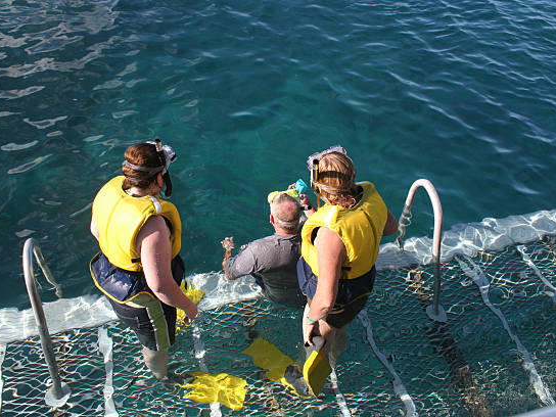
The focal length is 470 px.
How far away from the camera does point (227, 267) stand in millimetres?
4171

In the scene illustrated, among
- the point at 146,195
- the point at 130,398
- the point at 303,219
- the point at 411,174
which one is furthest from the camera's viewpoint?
the point at 411,174

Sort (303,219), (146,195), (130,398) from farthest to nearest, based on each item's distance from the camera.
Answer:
(303,219), (130,398), (146,195)

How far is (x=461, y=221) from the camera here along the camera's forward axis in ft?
20.9

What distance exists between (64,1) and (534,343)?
36.6ft

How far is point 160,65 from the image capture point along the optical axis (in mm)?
8851

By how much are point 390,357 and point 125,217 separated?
2677 mm

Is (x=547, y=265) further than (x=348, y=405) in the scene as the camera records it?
Yes

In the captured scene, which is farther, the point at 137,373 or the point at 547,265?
the point at 547,265

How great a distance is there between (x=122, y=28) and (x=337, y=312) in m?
8.57

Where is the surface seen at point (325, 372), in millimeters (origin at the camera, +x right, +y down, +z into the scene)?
(364, 1257, 3598)

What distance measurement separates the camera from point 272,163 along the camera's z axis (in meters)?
7.13

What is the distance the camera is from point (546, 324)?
4592 millimetres

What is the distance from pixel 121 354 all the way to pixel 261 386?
1273mm

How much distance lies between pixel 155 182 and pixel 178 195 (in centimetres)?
345

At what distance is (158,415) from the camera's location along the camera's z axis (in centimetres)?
372

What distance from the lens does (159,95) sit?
816 cm

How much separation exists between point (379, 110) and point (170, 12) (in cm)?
546

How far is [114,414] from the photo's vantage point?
3.65m

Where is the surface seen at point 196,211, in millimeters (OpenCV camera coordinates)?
(-1108, 35, 6375)

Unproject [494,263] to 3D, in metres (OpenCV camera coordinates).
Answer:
(2.40, 0.61, 5.23)

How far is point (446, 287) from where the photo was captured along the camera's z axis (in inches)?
195

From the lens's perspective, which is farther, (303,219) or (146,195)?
(303,219)
